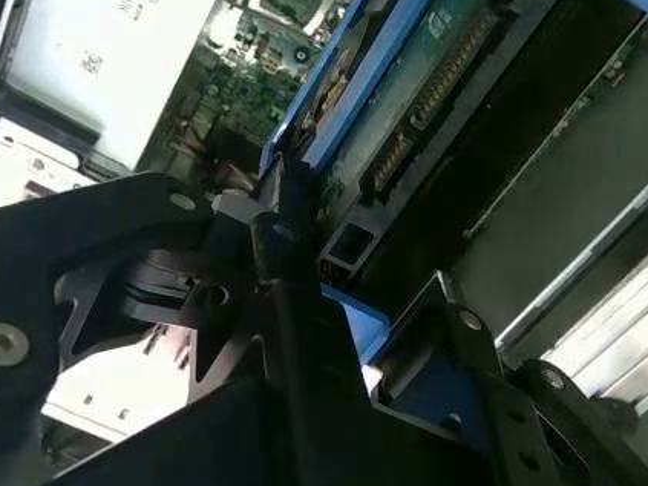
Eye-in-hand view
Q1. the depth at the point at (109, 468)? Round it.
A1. 6 cm

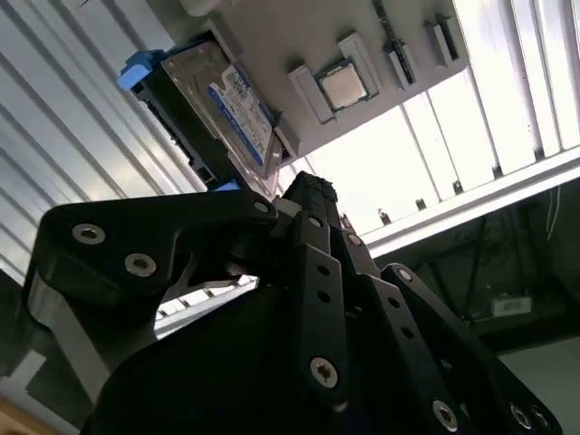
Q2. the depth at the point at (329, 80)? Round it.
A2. 31 cm

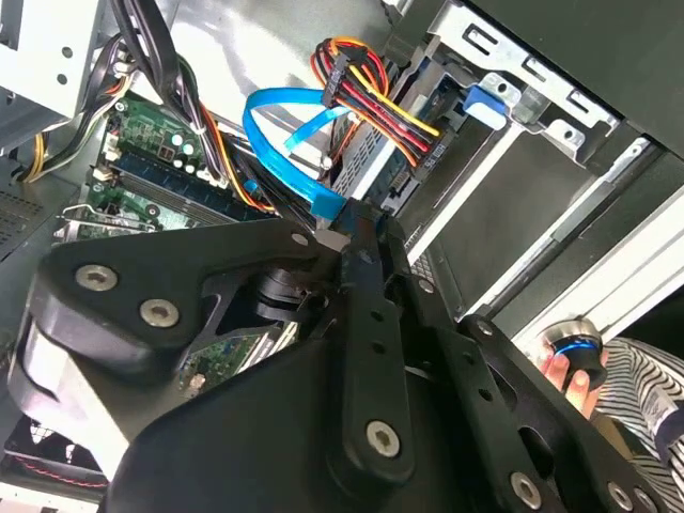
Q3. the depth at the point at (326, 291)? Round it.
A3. 11 cm

